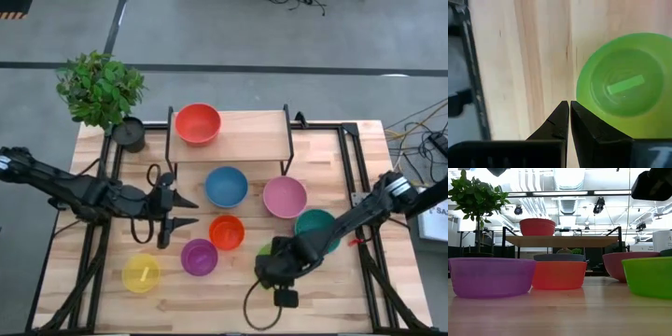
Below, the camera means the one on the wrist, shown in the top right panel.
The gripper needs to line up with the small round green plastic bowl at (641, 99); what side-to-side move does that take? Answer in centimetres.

right 9.6

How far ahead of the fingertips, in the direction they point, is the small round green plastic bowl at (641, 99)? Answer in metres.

0.078

